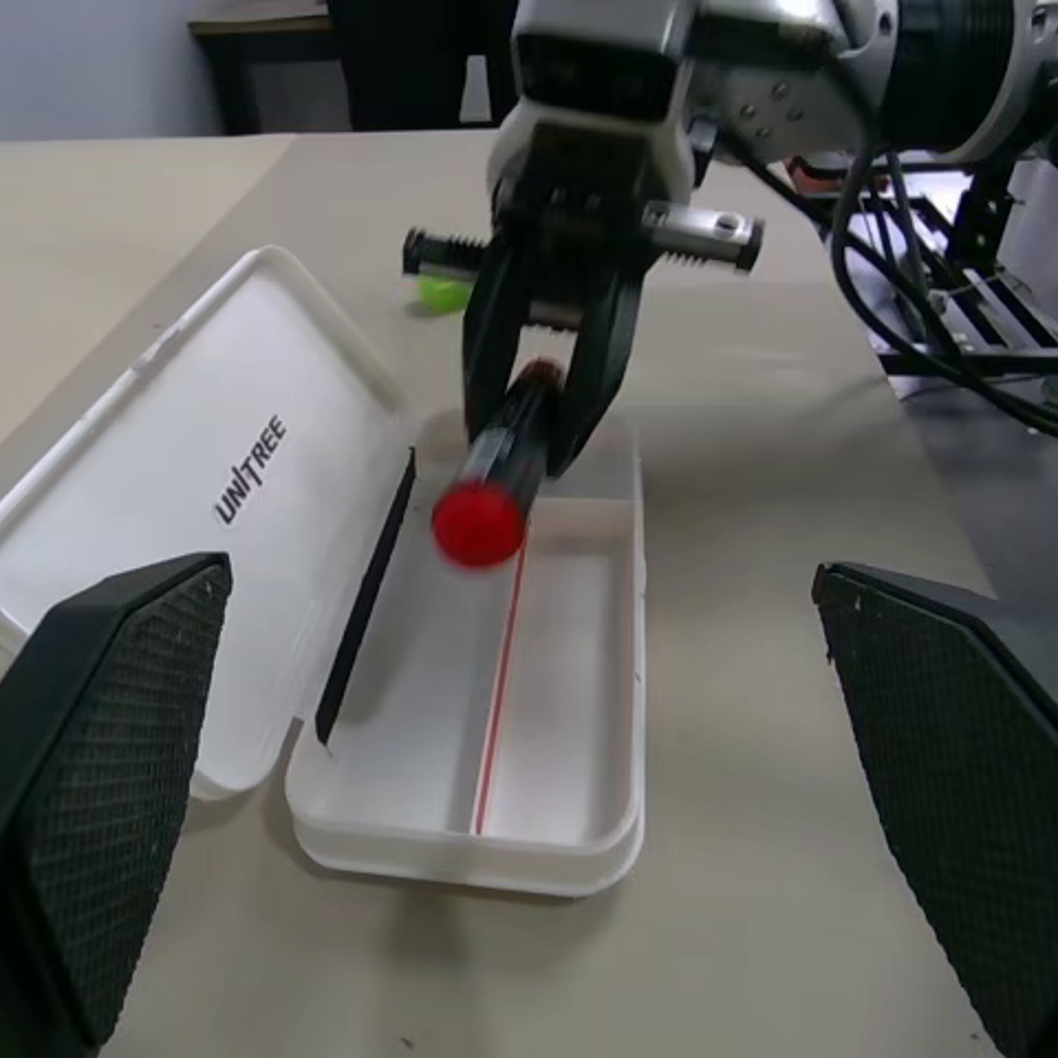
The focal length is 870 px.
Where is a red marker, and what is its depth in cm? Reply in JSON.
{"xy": [483, 508], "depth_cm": 19.9}
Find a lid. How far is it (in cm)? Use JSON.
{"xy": [250, 439], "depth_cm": 28.1}
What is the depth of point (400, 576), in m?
0.298
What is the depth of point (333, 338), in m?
0.340
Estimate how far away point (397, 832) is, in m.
0.203
